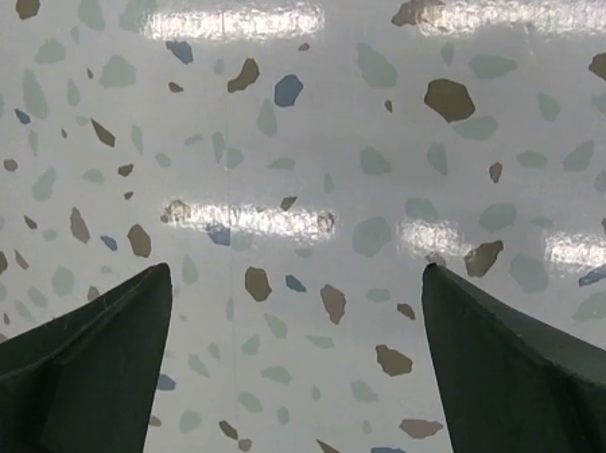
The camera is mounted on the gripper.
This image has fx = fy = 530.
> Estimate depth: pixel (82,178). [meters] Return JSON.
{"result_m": 0.289}
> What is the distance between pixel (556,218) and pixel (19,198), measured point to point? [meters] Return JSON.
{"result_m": 0.286}
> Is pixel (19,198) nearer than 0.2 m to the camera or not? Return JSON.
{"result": false}
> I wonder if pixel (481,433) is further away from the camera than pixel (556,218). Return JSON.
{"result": false}
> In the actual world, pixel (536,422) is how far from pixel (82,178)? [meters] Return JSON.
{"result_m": 0.267}
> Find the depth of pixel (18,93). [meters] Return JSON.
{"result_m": 0.286}
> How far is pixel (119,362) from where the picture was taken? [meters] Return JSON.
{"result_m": 0.107}
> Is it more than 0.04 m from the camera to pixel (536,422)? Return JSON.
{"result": true}
